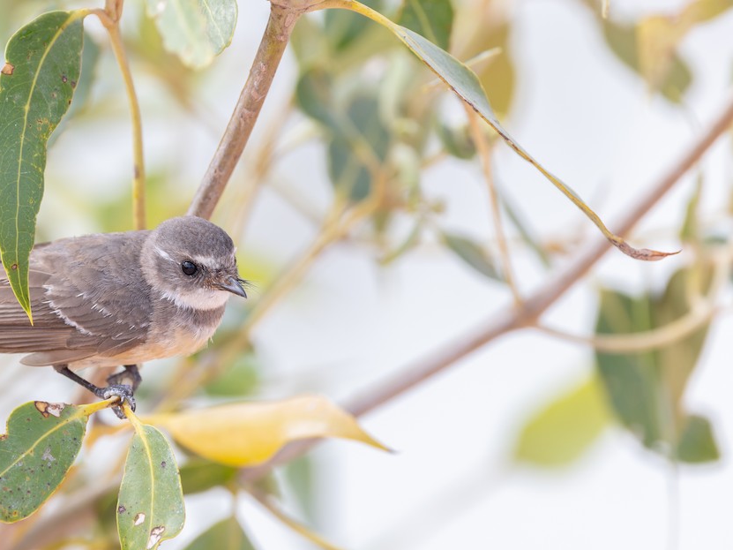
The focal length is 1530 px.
- 3D dist the yellow leaf at [259, 427] to the bird at [67, 300]: 3.0 inches
- the yellow leaf at [259, 427] z distance from camera: 17.4 inches
- range delta the bird at [67, 300] minus the green leaf at [29, 131]: 3.6 inches
- pixel [115, 320] distance to camera: 18.9 inches
- dist the green leaf at [29, 131] to pixel [13, 230]: 1.1 inches
- spatial distance pixel [689, 449] to pixel [115, 320]: 9.3 inches
- pixel [13, 230] depth estimate: 14.7 inches
